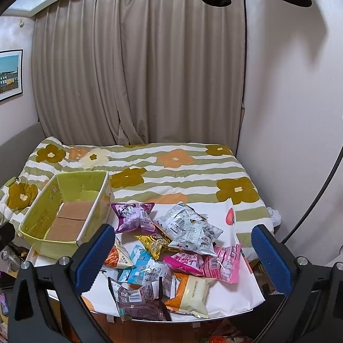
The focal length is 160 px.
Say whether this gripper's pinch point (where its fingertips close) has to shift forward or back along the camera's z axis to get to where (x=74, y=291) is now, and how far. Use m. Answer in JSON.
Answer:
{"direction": "back", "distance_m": 0.081}

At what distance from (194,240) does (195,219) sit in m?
0.103

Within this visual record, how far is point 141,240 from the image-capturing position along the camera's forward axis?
0.380 metres

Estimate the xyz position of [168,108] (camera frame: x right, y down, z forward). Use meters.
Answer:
(-0.031, -0.570, 1.407)

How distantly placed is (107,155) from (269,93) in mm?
1345

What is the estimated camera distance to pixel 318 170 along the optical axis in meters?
0.528

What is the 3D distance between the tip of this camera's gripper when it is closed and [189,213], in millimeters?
346

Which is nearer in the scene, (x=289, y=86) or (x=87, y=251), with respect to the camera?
(x=87, y=251)

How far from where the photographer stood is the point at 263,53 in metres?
0.818

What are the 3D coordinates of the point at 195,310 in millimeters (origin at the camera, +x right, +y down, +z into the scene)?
(45, 288, 242)

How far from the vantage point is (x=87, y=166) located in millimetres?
1179

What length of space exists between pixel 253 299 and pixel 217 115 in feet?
4.899

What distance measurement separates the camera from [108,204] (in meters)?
0.514

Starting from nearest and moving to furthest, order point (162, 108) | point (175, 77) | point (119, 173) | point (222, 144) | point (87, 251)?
point (87, 251) → point (119, 173) → point (175, 77) → point (162, 108) → point (222, 144)

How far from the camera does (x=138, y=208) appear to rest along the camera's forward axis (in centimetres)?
45.3

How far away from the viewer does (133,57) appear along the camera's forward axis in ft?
3.715

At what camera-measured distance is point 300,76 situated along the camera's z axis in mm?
540

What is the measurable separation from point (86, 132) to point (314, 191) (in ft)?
6.379

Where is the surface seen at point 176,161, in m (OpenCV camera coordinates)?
(0.034, -0.070, 1.213)

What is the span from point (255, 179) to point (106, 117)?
144.4 cm

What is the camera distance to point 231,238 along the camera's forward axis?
429 mm

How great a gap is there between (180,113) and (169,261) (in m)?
1.332

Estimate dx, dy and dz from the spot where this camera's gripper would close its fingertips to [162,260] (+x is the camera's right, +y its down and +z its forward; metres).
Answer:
(-0.033, 0.168, 0.217)

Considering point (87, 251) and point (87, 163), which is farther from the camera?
point (87, 163)

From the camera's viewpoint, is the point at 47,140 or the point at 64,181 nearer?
the point at 64,181

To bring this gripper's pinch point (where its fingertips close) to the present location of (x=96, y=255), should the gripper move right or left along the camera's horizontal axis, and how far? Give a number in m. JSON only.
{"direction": "left", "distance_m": 0.056}

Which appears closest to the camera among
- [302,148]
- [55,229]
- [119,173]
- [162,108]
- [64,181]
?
[55,229]
